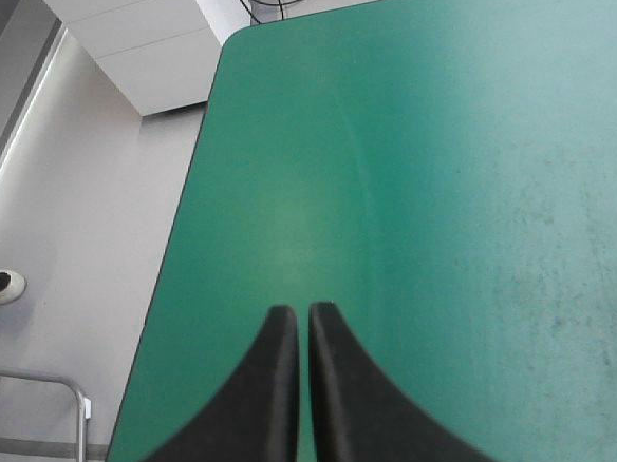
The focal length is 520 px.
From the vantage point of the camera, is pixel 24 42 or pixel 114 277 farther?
pixel 24 42

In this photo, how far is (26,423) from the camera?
4.398ft

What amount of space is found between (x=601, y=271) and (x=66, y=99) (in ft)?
6.955

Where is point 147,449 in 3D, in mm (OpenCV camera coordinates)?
(-117, 159, 388)

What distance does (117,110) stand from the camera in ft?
6.333

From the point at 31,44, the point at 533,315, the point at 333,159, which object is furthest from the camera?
the point at 31,44

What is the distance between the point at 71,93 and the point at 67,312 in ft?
3.246

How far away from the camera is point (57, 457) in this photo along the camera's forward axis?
1.272 metres

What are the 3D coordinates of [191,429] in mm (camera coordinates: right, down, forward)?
(-16, 27, 73)

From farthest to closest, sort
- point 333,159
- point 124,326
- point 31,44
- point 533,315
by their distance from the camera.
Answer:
point 31,44
point 124,326
point 333,159
point 533,315

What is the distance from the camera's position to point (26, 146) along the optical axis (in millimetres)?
1963

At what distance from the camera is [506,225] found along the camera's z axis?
0.391m

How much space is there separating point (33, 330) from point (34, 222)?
1.347 ft

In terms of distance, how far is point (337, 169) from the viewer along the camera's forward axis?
0.461 meters

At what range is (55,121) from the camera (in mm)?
1993

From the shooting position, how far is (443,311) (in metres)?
0.373

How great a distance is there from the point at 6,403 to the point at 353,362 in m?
1.579

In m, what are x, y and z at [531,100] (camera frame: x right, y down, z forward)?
(0.186, -0.109, 0.439)

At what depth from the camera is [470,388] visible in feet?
1.128

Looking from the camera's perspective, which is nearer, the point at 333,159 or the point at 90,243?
the point at 333,159

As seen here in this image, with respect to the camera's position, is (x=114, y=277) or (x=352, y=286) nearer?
(x=352, y=286)

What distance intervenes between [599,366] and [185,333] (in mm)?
291

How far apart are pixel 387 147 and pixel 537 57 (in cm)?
15.2
